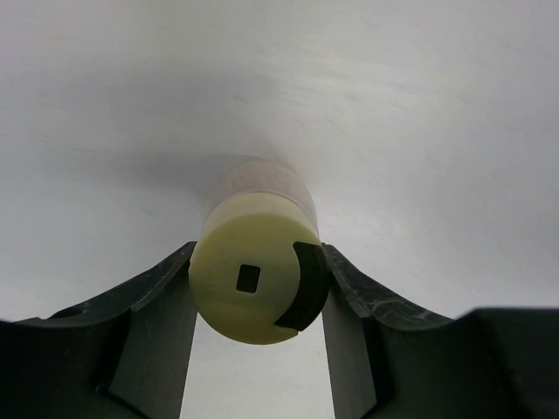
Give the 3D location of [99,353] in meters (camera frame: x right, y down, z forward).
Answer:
(-0.031, 0.025, 0.060)

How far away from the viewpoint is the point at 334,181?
229mm

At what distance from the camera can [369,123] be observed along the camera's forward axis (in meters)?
0.218

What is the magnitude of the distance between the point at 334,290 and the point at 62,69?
8.11 inches

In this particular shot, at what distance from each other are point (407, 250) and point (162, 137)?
0.185 m

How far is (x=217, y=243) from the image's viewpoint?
0.111m

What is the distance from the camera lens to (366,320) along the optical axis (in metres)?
0.072

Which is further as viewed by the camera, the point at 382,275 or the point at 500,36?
the point at 382,275

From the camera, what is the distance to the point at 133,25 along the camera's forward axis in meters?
0.197

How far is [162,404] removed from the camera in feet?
0.312

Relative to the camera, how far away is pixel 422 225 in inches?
9.47

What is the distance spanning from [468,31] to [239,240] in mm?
196

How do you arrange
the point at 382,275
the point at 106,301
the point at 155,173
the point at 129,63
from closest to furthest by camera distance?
1. the point at 106,301
2. the point at 129,63
3. the point at 155,173
4. the point at 382,275

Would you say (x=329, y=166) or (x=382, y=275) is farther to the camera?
(x=382, y=275)

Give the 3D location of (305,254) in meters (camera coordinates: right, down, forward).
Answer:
(0.011, 0.014, 0.112)

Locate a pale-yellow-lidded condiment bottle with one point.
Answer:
(231, 245)

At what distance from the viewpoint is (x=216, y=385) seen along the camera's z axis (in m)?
0.280

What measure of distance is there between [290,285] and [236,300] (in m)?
0.019
